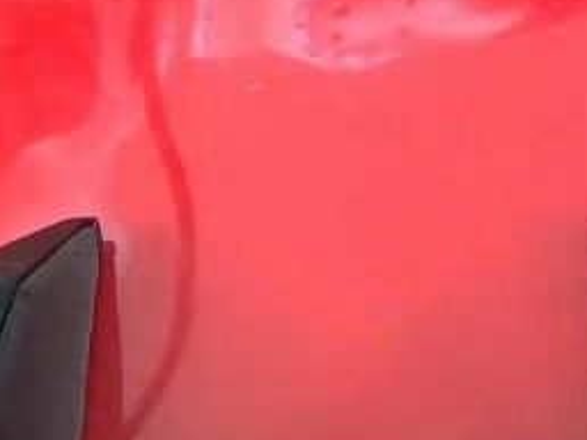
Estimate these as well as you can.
Depth reading at the spot at (315, 134)?
=> The spot at (315, 134) sits 5.3 inches from the camera.
Estimate depth: the spot at (122, 285).
=> From where the picture was taken, the spot at (122, 285) is about 5.0 inches away.
What's the camera depth reading for the spot at (404, 214)?
=> The camera sees the spot at (404, 214) at a depth of 5.1 inches.
